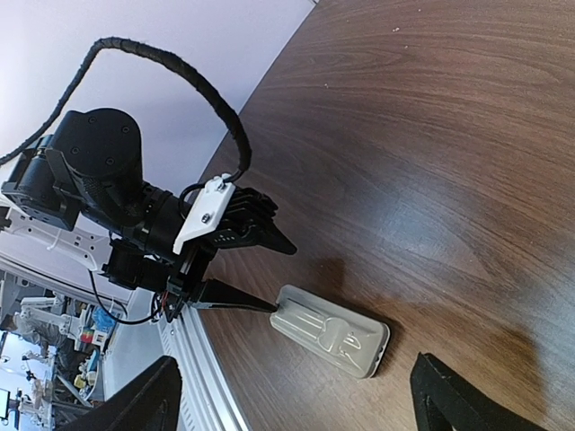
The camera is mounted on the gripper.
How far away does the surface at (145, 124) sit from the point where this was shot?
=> Around 63 cm.
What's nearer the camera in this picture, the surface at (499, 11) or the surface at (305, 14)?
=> Looks like the surface at (499, 11).
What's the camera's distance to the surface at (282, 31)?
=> 70 cm from the camera.
